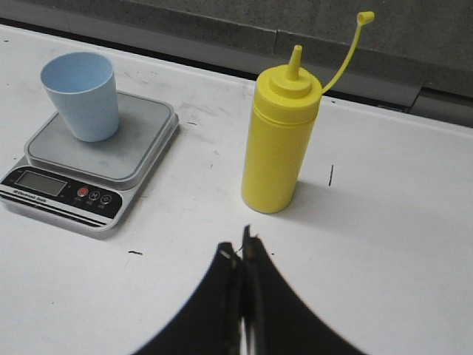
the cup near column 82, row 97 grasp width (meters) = 0.07
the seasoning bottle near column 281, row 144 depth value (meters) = 0.34
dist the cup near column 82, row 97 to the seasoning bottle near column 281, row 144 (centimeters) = 21
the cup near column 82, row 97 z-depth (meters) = 0.37
